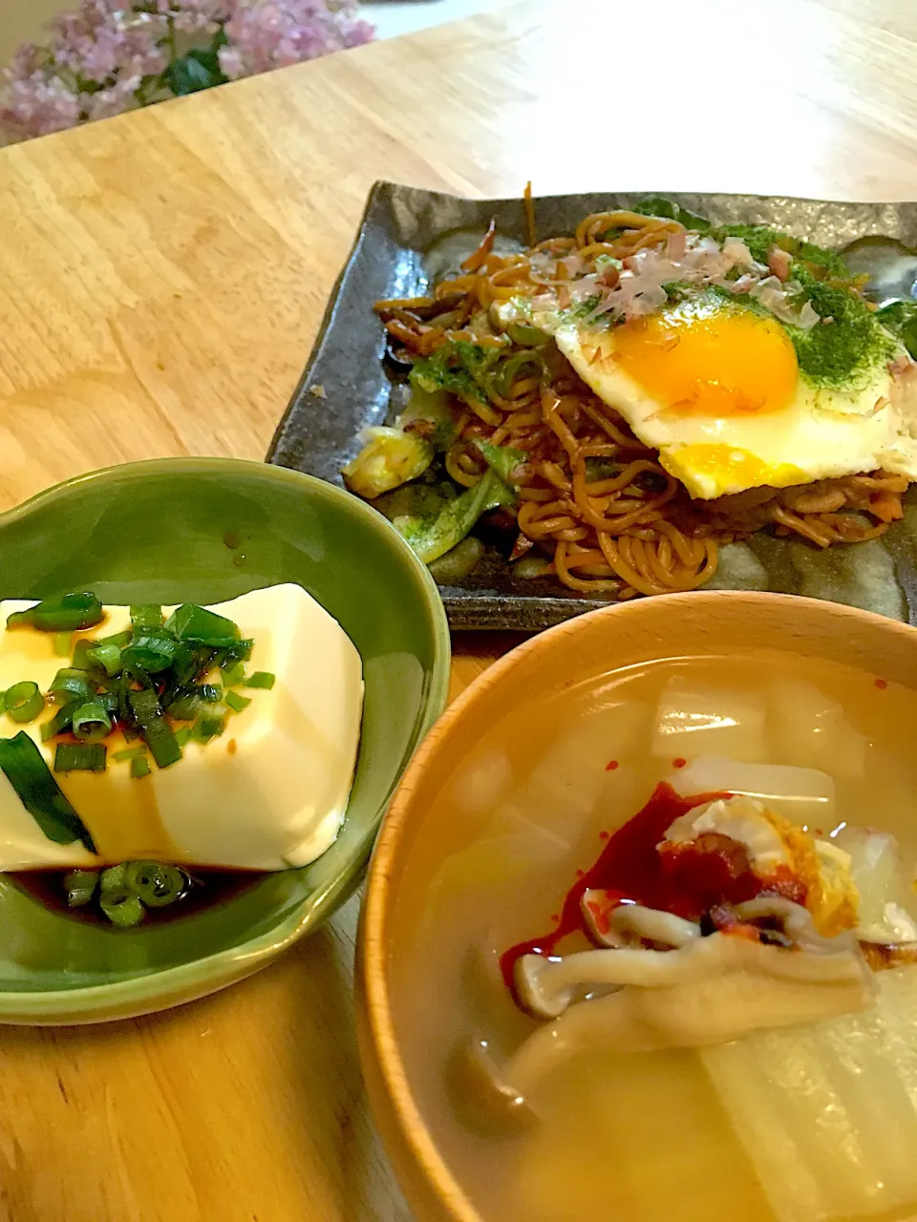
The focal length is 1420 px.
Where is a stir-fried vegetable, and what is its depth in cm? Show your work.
Pixel: (454, 518)
Endpoints: (411, 545), (505, 484)
Size in pixels = √((505 − 411)² + (545 − 484)²) = 112 px
True size ≈ 3.7 cm
Distance = focal length × true size / size in pixels = 1420 × 3.7 / 112 = 46.9 cm
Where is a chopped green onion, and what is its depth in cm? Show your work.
Pixel: (60, 614)
Endpoints: (7, 621), (100, 609)
Size in pixels = √((100 − 7)² + (621 − 609)²) = 94 px
True size ≈ 2.4 cm
Distance = focal length × true size / size in pixels = 1420 × 2.4 / 94 = 36.3 cm
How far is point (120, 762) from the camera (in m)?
0.337
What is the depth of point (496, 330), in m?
0.506
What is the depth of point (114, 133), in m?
0.625
